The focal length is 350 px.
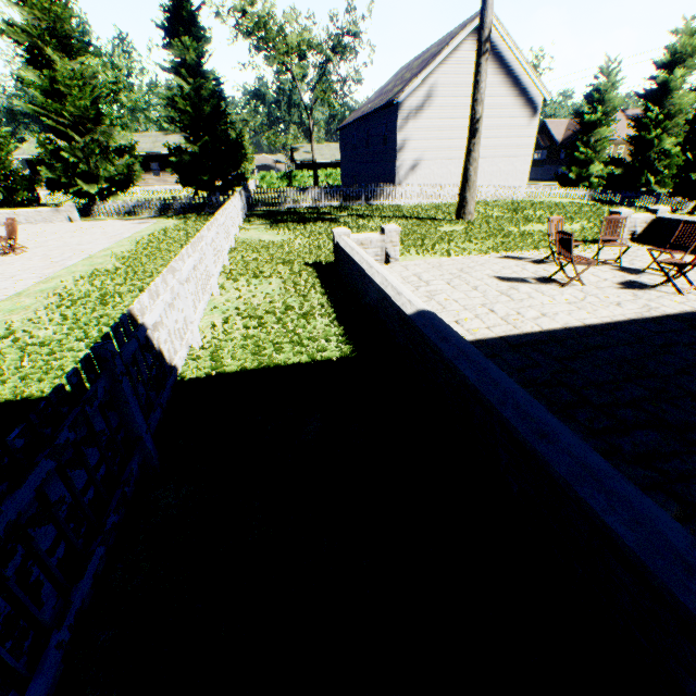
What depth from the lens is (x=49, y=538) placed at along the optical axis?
1.96 metres

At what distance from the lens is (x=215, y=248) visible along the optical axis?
8.84 m

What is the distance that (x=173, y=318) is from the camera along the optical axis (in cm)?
472

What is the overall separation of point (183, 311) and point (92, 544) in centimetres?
350

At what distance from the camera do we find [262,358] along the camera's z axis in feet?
16.9

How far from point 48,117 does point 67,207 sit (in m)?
5.59

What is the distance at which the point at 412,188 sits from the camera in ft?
75.5

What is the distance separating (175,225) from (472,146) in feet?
47.6

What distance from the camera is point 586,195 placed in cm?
2455

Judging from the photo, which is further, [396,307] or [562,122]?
[562,122]

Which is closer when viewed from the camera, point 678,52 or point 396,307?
point 396,307

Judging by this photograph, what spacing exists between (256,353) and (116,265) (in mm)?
8404

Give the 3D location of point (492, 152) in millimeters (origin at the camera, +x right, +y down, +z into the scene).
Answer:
(10093, -13673, 24375)

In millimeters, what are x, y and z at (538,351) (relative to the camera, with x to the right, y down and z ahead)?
(2774, 55, 5059)

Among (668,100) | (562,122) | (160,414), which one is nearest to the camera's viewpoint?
(160,414)

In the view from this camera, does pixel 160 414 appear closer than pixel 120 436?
No

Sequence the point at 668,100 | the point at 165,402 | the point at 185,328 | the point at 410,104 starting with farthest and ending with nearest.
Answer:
the point at 668,100, the point at 410,104, the point at 185,328, the point at 165,402

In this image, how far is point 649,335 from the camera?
5.39m

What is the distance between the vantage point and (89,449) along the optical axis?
2.45 m

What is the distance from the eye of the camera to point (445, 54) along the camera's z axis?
20781 mm

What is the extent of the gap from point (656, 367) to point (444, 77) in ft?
79.8

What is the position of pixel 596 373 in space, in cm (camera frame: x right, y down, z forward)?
(322, 33, 451)

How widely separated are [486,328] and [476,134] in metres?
12.6
